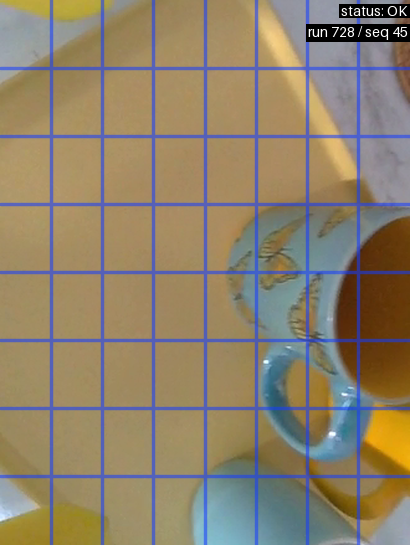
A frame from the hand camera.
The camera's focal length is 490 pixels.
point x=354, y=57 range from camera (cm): 30.9
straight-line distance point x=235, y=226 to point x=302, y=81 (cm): 9.7
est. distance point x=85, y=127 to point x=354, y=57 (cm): 18.2
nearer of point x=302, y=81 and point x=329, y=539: point x=329, y=539
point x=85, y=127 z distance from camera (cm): 25.6
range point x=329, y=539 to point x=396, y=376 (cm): 8.1
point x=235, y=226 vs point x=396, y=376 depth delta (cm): 6.9
